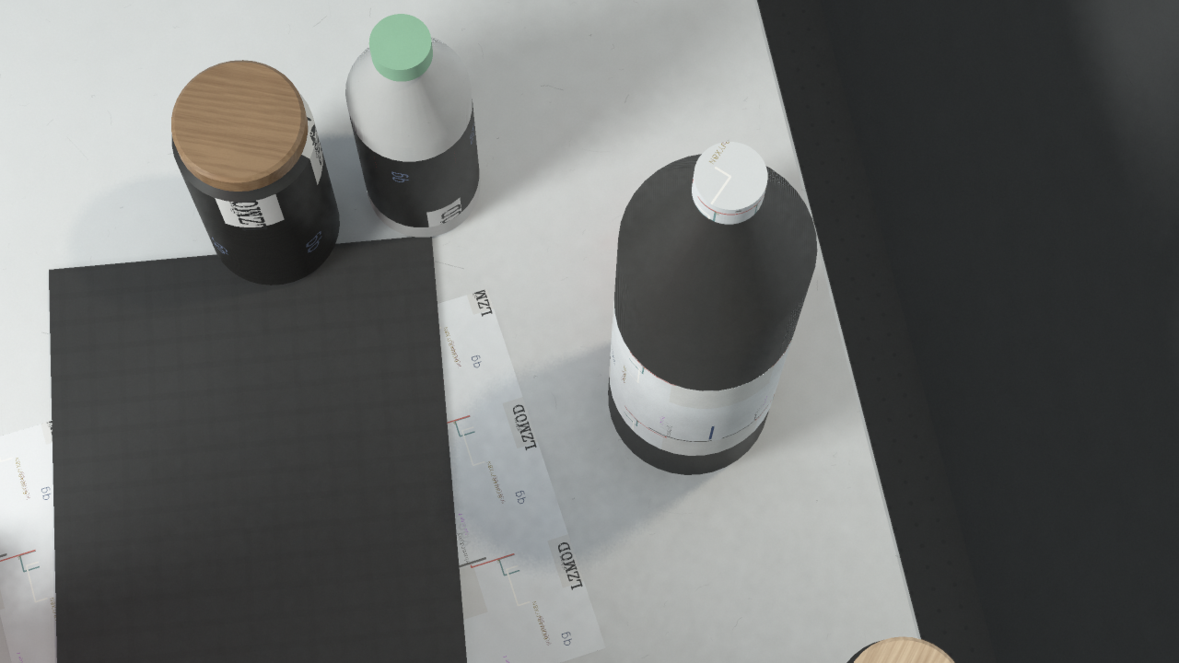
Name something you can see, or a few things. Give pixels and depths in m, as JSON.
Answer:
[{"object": "jar", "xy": [255, 171], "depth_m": 1.033}]

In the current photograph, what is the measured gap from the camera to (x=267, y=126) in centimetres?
104.0

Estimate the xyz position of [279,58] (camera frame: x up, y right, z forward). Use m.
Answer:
(0.157, -0.178, 1.217)

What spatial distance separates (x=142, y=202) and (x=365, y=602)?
0.864 feet

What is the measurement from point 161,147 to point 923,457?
1.094m

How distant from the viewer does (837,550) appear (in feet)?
3.704

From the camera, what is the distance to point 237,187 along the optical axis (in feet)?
3.407

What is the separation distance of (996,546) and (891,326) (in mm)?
288

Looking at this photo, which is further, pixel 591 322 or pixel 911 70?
pixel 911 70

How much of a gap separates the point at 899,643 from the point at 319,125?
45.7cm

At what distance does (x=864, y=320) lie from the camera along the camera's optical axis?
84.53 inches

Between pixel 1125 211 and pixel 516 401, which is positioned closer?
pixel 516 401

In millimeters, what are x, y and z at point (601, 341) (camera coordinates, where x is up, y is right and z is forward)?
(-5, 7, 1165)

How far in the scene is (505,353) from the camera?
116.2 centimetres

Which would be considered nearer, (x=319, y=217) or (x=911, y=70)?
(x=319, y=217)

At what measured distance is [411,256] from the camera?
117.7 cm

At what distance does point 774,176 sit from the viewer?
3.045 ft

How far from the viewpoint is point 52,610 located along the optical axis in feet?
3.655
